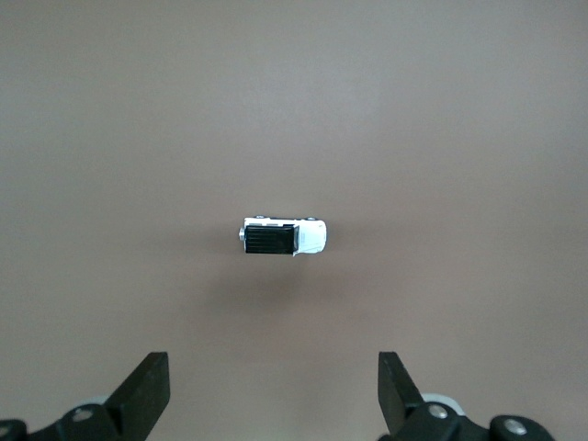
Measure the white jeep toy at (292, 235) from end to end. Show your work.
Actual size ≈ 13.2 cm
Endpoints: (239, 234), (326, 237)
Size in the image = √((326 - 239)² + (237 - 234)²) = 87 px
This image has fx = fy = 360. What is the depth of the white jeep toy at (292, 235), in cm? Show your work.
Depth = focal length × actual size / size in the image = 360 × 13.2 / 87 = 54.6 cm
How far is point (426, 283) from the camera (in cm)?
59.3
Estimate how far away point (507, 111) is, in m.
0.547
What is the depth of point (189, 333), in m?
0.598
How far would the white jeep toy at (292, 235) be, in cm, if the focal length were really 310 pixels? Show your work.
Depth = focal length × actual size / size in the image = 310 × 13.2 / 87 = 47.0 cm
